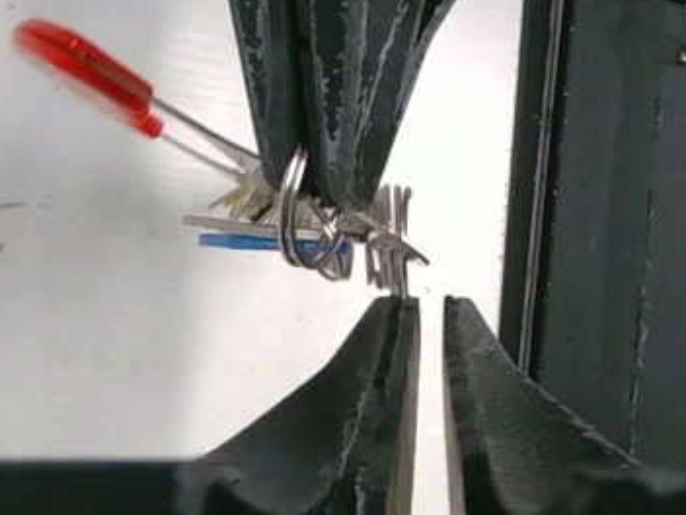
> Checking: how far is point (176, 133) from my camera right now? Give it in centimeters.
around 37.8 centimeters
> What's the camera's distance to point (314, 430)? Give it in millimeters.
around 88 millimeters
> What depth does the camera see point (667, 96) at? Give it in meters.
around 0.462 meters
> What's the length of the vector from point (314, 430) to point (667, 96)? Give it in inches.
around 17.0 inches
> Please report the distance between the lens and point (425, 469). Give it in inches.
around 16.6 inches
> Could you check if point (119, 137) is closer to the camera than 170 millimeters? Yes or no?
no
